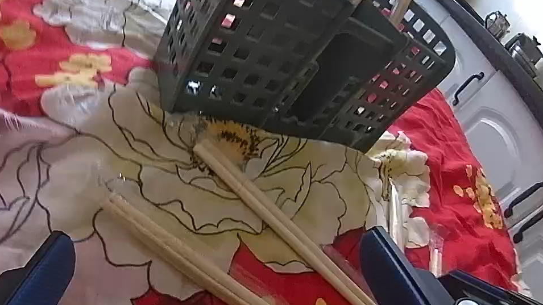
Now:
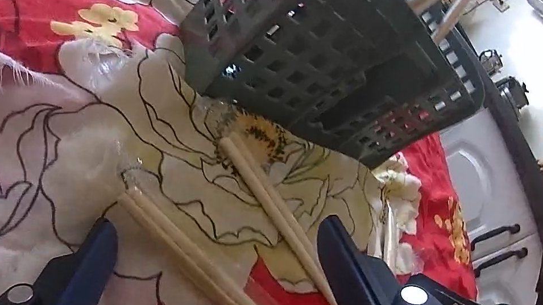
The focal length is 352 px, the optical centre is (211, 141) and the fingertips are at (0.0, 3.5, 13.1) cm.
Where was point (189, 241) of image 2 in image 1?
[169, 234]
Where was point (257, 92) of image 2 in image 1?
[223, 100]
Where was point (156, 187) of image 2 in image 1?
[137, 192]
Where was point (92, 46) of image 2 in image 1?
[67, 91]
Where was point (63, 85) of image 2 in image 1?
[46, 125]
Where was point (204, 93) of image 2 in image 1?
[173, 110]
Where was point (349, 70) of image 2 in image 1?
[298, 61]
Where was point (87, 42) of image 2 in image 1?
[63, 88]
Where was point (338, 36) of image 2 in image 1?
[276, 33]
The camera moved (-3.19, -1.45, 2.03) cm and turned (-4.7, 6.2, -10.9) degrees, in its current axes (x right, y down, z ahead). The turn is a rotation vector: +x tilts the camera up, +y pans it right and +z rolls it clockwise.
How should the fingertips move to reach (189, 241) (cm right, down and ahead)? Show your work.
In image 1: (169, 234)
Lens distortion: small
Corrected for the turn = (169, 234) rotated by (4.7, -6.2, 10.9) degrees = (117, 192)
Parallax in x = 117 − 189 = -72 px
Pixels from centre = 117 − 211 = -94 px
Depth = (focal length × move right − pixels from centre × move ahead) ÷ parallax = (352 × (-3.19) − (-94) × 2.03) ÷ (-72) = (-1122.88 − (-190.82)) ÷ (-72) = -932.06 ÷ (-72) = 12.9 cm
Right of the camera = (x − centre x) × depth ÷ focal length = (189 − 211) × 12.9 ÷ 352 = -0.8 cm
Down from the camera = (y − centre y) × depth ÷ focal length = (241 − 141) × 12.9 ÷ 352 = 3.7 cm
Offset = (right, down, depth) − fingertips = (-0.8, 3.7, 12.9) − (0.0, 3.5, 13.1) = (-0.8, 0.2, -0.2) cm
Would the fingertips close on that exact spot? yes
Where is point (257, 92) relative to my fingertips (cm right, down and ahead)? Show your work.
In image 1: (223, 100)
Lens distortion: small
Corrected for the turn = (223, 100) rotated by (4.7, -6.2, 10.9) degrees = (195, 70)
Parallax in x = 195 − 257 = -62 px
Pixels from centre = 195 − 211 = -16 px
Depth = (focal length × move right − pixels from centre × move ahead) ÷ parallax = (352 × (-3.19) − (-16) × 2.03) ÷ (-62) = (-1122.88 − (-32.48)) ÷ (-62) = -1090.4 ÷ (-62) = 17.6 cm
Right of the camera = (x − centre x) × depth ÷ focal length = (257 − 211) × 17.6 ÷ 352 = 2.3 cm
Down from the camera = (y − centre y) × depth ÷ focal length = (92 − 141) × 17.6 ÷ 352 = -2.5 cm
Offset = (right, down, depth) − fingertips = (2.3, -2.5, 17.6) − (0.0, 3.5, 13.1) = (2.3, -6.0, 4.5) cm
Would the fingertips close on that exact spot? no
